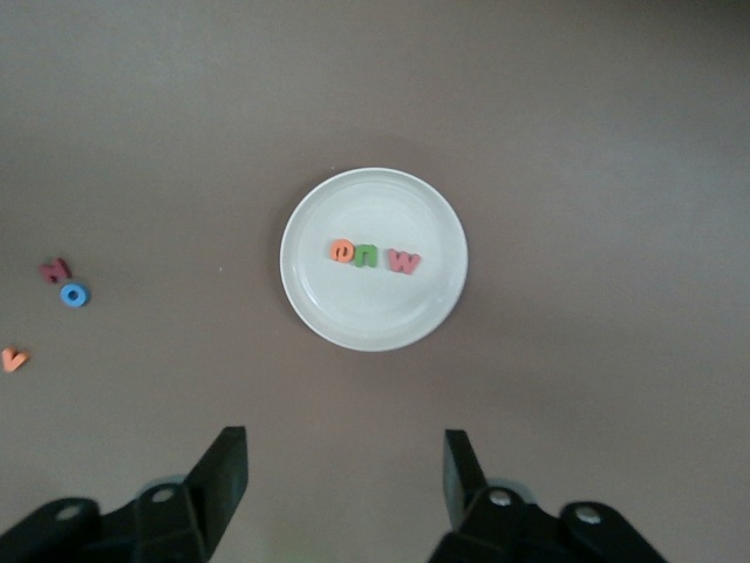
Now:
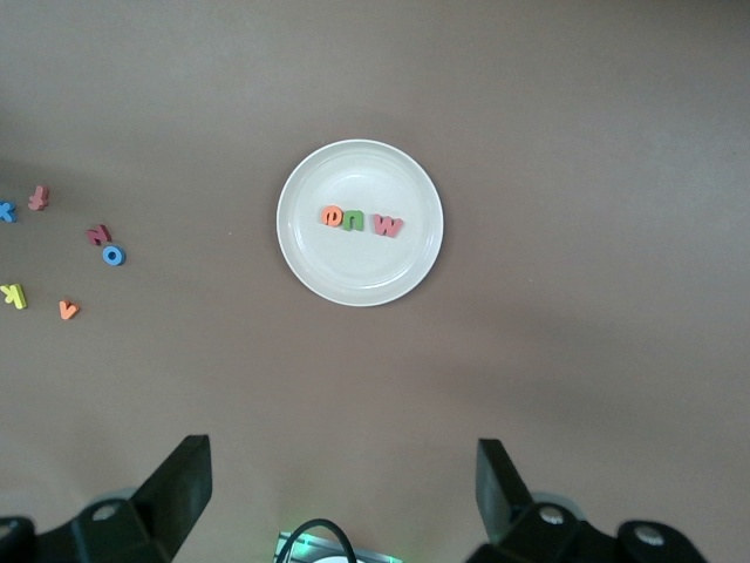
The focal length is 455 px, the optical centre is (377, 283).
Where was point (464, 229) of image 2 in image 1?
[485, 265]
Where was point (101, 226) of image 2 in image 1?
[59, 261]
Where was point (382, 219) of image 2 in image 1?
[398, 255]
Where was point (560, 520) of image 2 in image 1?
on the gripper
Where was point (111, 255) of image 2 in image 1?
[72, 294]
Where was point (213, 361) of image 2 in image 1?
[198, 414]
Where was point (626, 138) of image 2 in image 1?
[652, 172]
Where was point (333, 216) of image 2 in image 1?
[343, 251]
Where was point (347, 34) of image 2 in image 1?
[364, 47]
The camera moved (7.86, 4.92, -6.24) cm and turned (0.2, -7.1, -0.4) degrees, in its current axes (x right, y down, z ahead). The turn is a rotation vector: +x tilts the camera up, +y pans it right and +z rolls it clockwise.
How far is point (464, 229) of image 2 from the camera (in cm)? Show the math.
Same point in image 1: (485, 265)
Lens distortion: small
Corrected for the turn = (485, 265) rotated by (-0.2, 7.1, 0.4) degrees = (547, 267)
Parallax in x = 547 − 464 = 83 px
Pixels from centre = 547 − 377 = 170 px
Depth = (focal length × move right − pixels from centre × move ahead) ÷ parallax = (455 × 7.86 − 170 × (-6.24)) ÷ 83 = (3576.3 − (-1060.8)) ÷ 83 = 4637.1 ÷ 83 = 55.9 cm
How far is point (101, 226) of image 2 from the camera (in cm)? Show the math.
Same point in image 1: (59, 261)
Lens distortion: small
Corrected for the turn = (59, 261) rotated by (-0.2, 7.1, 0.4) degrees = (137, 262)
Parallax in x = 137 − 101 = 36 px
Pixels from centre = 137 − 377 = -240 px
Depth = (focal length × move right − pixels from centre × move ahead) ÷ parallax = (455 × 7.86 − (-240) × (-6.24)) ÷ 36 = (3576.3 − 1497.6) ÷ 36 = 2078.7 ÷ 36 = 57.7 cm
